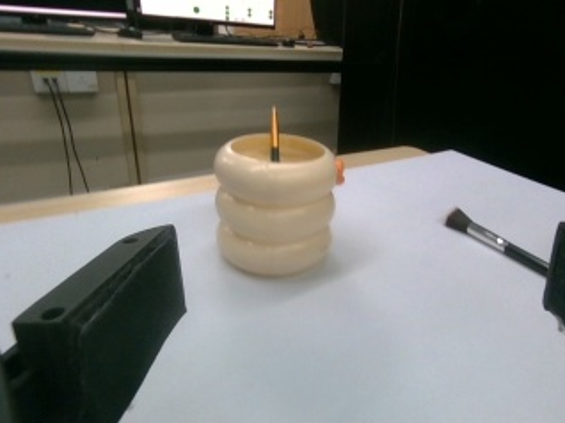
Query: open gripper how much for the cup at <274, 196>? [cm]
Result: I'd put it at 9.7 centimeters.
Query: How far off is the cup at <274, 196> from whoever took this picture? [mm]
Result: Somewhere near 286 millimeters.
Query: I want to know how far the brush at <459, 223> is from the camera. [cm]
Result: Roughly 42.7 centimeters from the viewpoint.
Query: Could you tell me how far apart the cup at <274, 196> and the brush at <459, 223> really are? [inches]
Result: Looks like 9.2 inches.
